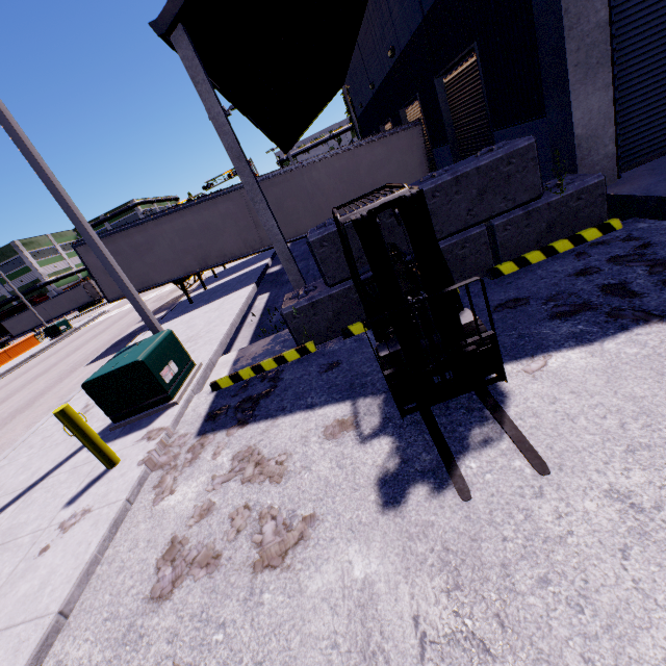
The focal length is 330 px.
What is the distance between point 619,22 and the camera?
18.4 ft

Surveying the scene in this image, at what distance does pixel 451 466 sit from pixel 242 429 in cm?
309

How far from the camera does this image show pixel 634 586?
1877 millimetres

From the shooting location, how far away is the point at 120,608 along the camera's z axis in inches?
122

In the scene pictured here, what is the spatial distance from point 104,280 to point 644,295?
1777 cm

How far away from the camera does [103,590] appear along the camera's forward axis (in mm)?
3367

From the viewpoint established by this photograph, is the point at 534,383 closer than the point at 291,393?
Yes

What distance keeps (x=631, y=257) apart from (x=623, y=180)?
267 centimetres

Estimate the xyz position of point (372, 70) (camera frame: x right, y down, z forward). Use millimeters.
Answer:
(1970, -13266, 16812)

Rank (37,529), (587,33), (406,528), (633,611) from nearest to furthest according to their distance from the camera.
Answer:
(633,611), (406,528), (37,529), (587,33)

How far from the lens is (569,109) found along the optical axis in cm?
580

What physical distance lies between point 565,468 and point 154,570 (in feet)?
12.8

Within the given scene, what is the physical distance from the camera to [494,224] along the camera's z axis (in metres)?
5.70

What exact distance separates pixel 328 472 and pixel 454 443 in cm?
132

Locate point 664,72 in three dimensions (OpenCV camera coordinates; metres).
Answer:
(5.89, -4.63, 5.91)

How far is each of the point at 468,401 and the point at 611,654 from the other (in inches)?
82.0

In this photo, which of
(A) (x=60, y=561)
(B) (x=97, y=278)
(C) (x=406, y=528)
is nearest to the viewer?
(C) (x=406, y=528)

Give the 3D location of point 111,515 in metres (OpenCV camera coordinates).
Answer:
(-2.74, 2.26, 4.13)

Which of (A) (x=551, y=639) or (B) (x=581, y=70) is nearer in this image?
(A) (x=551, y=639)

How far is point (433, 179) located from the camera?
5.45 m

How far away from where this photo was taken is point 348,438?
12.6ft

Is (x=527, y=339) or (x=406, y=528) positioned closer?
(x=406, y=528)

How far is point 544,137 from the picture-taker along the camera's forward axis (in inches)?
273
